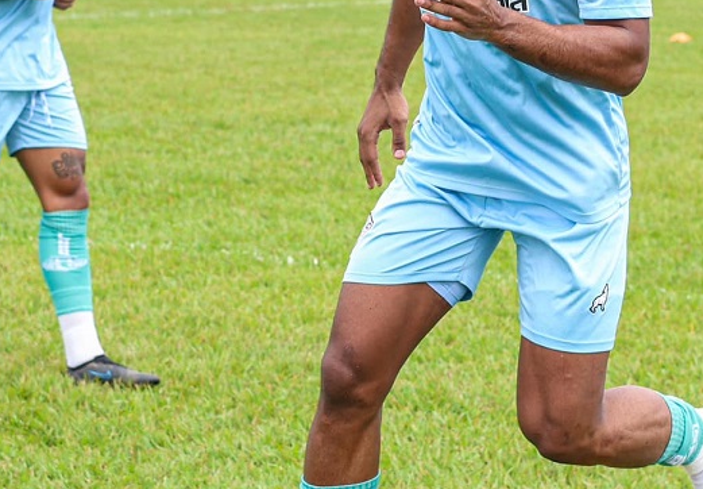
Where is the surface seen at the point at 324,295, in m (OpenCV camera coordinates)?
(-0.11, 0.20, 7.38)

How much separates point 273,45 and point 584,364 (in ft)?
44.3

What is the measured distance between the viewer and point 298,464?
5.30 m

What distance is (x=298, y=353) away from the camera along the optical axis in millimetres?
6495

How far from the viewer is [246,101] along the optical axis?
1307 cm

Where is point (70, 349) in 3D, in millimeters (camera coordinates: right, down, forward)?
(-915, 342, 6137)

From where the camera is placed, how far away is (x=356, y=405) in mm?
3806

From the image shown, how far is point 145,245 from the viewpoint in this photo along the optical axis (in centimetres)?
825

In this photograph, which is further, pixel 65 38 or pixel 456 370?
pixel 65 38

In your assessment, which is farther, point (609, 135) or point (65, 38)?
point (65, 38)

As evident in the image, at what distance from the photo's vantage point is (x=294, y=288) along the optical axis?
7.49 m

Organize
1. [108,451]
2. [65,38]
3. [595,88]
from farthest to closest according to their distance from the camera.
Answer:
1. [65,38]
2. [108,451]
3. [595,88]

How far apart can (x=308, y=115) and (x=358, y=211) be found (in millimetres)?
3459

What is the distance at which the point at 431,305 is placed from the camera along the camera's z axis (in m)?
3.88

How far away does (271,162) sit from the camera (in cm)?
1051

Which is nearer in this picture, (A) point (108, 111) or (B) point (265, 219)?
(B) point (265, 219)

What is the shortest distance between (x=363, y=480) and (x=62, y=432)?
1.94 meters

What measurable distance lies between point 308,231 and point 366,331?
15.8 feet

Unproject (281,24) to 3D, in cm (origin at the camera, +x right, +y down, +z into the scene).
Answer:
(-72, -226, 1950)

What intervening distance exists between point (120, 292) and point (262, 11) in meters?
14.2

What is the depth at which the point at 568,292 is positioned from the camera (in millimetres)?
3896

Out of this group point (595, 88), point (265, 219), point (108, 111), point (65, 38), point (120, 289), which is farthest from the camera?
point (65, 38)

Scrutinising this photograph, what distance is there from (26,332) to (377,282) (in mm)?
3148
